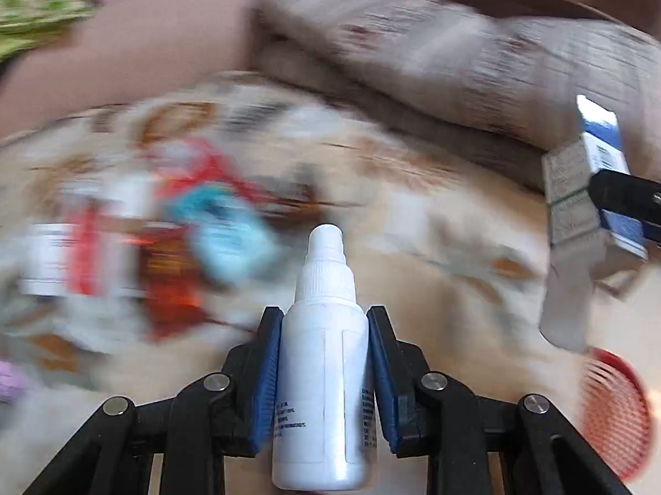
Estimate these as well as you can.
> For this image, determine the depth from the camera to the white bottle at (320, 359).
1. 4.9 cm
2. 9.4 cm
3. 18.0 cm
2. 9.4 cm
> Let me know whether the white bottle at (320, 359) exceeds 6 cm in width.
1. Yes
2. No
2. No
